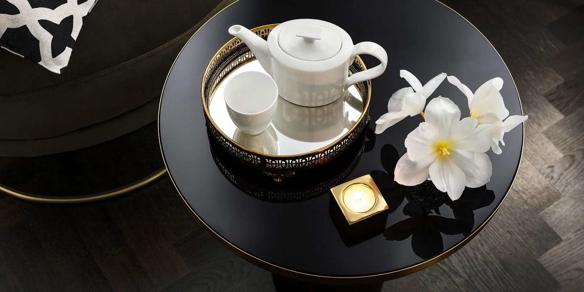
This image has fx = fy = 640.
[request] Please report the distance between the lens and the white teapot seen at column 311, row 59. Use cm. Return JSON.
[reply] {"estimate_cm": 83.3}
[request] Need depth of the gold trimmed tray seen at column 266, row 154 from the camera. Use cm. Return JSON.
[reply] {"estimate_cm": 82.6}
[request] camera to the white teacup seen at column 251, row 100 distance pls
Use cm. Return JSON.
[reply] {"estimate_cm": 88.9}
[request] What's the camera's distance to the teapot lid seen at column 309, row 41, in cm? Return JSON.
[reply] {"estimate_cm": 83.9}
